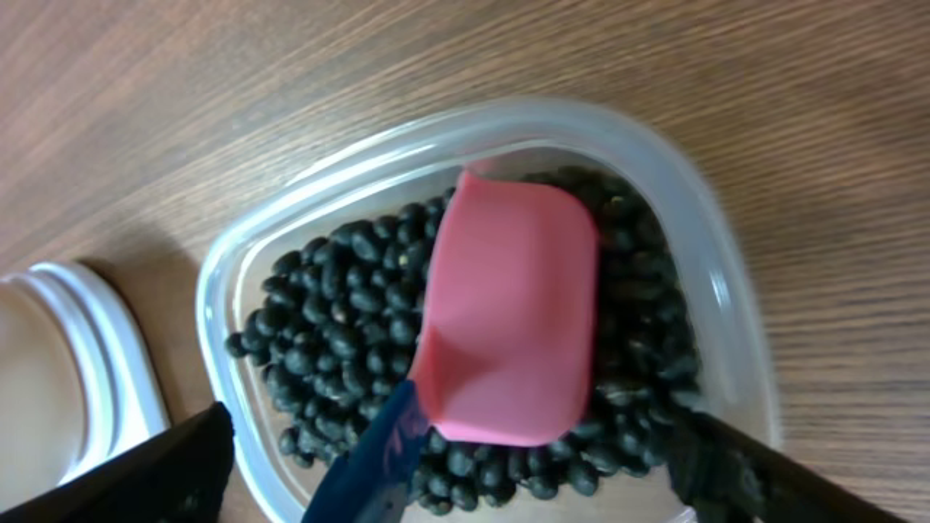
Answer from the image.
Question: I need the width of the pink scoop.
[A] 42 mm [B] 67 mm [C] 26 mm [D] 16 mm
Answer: [A] 42 mm

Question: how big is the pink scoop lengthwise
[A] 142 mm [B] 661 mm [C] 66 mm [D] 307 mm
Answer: [C] 66 mm

